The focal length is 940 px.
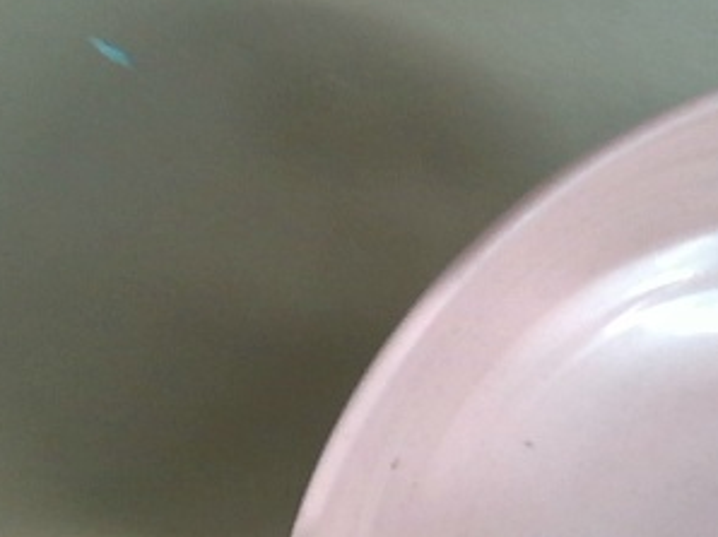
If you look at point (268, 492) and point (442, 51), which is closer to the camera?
point (442, 51)

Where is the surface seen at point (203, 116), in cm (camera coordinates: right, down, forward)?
(-5.3, -5.1, 32.1)

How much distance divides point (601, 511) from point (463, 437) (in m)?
0.038

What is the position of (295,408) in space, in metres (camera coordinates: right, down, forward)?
(-0.025, 0.054, 0.356)

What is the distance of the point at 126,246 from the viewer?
33.0cm

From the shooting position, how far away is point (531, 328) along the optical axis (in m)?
0.176

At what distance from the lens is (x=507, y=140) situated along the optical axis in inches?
13.22

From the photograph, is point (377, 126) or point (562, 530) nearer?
point (562, 530)

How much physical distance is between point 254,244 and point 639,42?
0.151 m

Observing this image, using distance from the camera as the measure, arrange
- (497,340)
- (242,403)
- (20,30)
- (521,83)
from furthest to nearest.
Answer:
1. (242,403)
2. (521,83)
3. (20,30)
4. (497,340)

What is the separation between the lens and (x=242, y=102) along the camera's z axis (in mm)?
321

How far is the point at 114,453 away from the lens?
35.3cm

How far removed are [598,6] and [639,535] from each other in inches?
7.70

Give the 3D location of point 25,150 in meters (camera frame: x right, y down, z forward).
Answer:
(-0.113, -0.039, 0.316)

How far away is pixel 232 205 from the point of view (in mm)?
331

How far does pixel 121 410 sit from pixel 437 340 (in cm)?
21.4

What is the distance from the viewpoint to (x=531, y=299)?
0.173m

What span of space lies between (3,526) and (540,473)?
0.830 feet

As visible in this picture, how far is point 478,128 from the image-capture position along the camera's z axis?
1.094 ft

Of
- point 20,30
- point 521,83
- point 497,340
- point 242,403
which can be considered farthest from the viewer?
point 242,403

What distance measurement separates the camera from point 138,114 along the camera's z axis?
31.8 centimetres

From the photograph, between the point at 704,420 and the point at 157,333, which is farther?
the point at 157,333

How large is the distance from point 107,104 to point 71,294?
0.069 meters
